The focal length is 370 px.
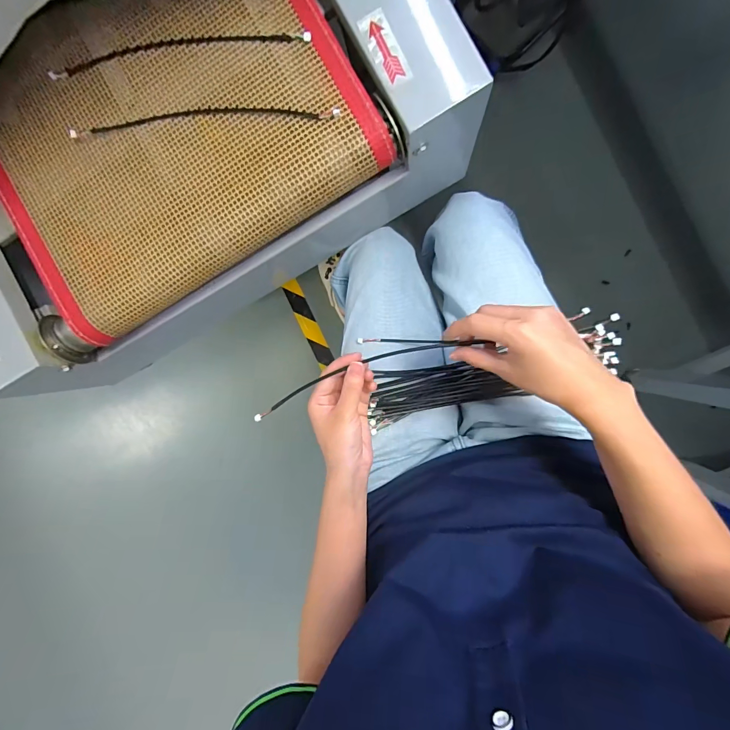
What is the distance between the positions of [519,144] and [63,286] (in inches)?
40.42

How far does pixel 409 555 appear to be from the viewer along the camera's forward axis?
0.31 meters

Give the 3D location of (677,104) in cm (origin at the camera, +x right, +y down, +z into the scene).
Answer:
(78.7, -65.6, 94.0)

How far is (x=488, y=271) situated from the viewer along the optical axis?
1.489ft

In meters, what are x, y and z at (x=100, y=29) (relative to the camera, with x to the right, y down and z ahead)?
(-0.279, -0.354, 0.393)

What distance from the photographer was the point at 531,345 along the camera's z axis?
273mm

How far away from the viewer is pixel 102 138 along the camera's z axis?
392 mm

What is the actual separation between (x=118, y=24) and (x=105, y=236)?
218 mm

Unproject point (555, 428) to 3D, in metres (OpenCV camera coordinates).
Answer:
(0.198, 0.066, 0.388)

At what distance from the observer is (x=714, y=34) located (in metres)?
0.82

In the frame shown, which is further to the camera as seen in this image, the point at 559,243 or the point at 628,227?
the point at 559,243

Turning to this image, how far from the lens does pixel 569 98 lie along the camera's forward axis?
87.5 centimetres

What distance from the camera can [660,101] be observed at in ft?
3.18

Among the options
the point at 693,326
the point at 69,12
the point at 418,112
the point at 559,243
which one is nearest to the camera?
the point at 418,112

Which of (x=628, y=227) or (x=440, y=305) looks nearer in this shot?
(x=440, y=305)

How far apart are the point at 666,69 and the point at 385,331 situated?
1103 millimetres

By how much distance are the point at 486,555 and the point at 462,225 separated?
0.37 meters

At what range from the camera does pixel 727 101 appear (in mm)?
848

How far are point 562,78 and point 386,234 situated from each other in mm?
728

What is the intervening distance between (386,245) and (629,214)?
0.70 m

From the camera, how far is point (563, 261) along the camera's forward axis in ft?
3.11

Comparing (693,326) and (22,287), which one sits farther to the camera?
(693,326)

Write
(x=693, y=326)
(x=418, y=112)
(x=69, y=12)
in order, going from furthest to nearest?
1. (x=693, y=326)
2. (x=69, y=12)
3. (x=418, y=112)
